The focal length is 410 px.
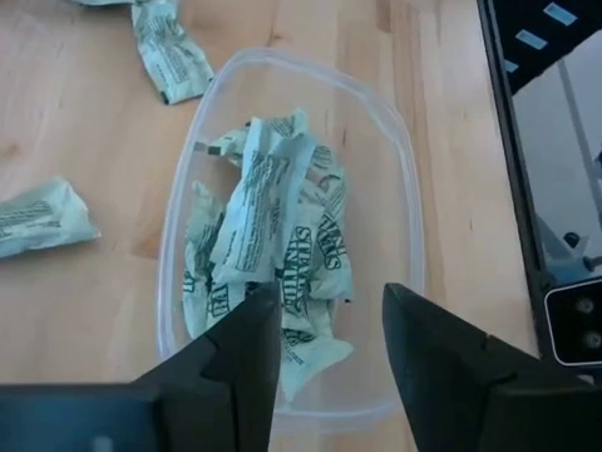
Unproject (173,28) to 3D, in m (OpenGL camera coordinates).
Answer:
(-0.065, 0.101, -0.206)

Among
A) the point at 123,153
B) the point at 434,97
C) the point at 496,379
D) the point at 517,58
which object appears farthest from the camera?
the point at 517,58

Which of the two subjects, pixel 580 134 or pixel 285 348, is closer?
pixel 285 348

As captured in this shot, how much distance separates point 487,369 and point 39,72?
0.672 feet

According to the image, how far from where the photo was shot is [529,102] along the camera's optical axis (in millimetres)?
1916

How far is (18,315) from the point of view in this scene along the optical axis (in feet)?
0.458

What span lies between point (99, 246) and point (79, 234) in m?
0.011

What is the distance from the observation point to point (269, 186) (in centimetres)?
14.3

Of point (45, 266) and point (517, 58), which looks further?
point (517, 58)

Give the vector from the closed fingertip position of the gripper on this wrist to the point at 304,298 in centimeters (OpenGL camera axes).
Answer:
(-0.8, -0.7, -4.3)

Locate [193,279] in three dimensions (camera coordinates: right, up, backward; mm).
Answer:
(-37, -18, -138)

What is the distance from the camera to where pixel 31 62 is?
17.7cm

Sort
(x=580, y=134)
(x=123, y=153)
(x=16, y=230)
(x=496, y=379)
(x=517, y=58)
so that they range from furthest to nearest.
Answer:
(x=580, y=134) > (x=517, y=58) > (x=123, y=153) > (x=16, y=230) > (x=496, y=379)

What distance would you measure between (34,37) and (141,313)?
0.136 metres

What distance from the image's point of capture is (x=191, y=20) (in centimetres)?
22.4

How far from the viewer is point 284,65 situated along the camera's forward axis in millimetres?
240

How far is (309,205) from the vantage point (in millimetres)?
159

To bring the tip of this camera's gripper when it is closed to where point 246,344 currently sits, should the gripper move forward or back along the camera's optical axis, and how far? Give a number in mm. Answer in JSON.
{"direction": "back", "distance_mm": 39}

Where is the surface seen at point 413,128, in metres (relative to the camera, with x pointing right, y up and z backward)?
(0.073, 0.063, -0.266)

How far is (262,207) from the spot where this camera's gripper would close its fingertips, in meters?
0.047

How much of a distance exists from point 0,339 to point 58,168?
6.9cm

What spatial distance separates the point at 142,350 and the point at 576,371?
0.218 metres

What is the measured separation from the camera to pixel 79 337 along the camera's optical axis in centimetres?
14.5

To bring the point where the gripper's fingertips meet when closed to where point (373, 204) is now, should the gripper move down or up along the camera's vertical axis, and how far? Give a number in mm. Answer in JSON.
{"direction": "up", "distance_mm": 32}

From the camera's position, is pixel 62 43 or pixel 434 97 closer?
pixel 62 43

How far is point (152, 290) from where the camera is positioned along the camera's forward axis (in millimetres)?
162

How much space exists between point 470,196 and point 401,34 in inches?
5.24
